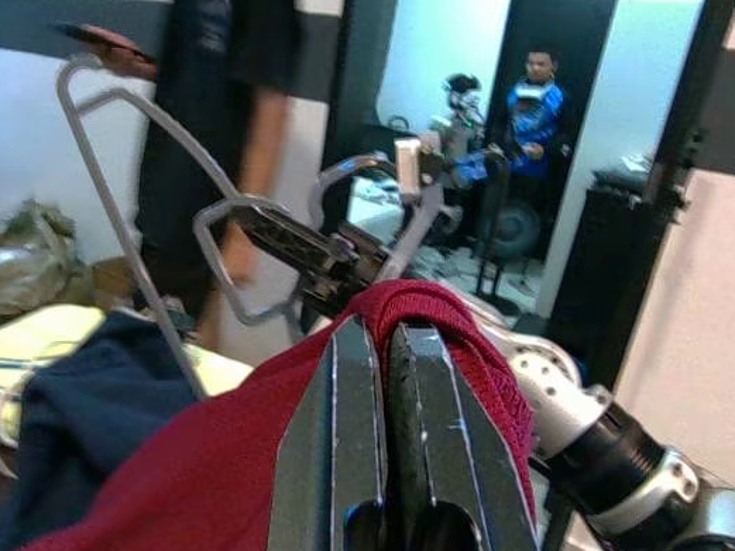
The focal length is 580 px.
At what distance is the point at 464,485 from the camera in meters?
0.07

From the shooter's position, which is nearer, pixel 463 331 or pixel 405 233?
pixel 463 331

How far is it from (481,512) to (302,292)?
25.4 cm

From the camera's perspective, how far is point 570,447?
0.31m

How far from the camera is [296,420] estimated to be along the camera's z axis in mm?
79

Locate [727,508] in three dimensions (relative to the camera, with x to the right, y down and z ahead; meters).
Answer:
(0.179, 0.116, 0.297)

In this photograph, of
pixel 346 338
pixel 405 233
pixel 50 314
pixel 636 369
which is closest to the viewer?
pixel 346 338

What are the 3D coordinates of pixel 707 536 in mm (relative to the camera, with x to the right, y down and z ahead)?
(164, 126, 289)

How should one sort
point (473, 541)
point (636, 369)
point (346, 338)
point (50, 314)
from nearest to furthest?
1. point (473, 541)
2. point (346, 338)
3. point (50, 314)
4. point (636, 369)

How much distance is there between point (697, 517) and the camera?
298 mm

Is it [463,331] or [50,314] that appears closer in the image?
[463,331]

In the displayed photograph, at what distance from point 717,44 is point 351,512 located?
1.13 metres

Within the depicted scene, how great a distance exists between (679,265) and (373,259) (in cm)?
95.4

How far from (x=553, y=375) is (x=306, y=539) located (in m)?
0.27

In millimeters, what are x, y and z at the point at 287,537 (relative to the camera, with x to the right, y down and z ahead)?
(-9, 29, 64)

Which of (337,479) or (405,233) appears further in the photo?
(405,233)

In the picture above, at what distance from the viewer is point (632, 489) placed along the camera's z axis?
12.03 inches

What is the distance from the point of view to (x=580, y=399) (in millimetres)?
310

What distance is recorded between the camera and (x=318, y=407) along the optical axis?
3.08 inches

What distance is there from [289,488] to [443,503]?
18mm

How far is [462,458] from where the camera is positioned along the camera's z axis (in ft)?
0.23

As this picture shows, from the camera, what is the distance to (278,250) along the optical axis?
31.3cm
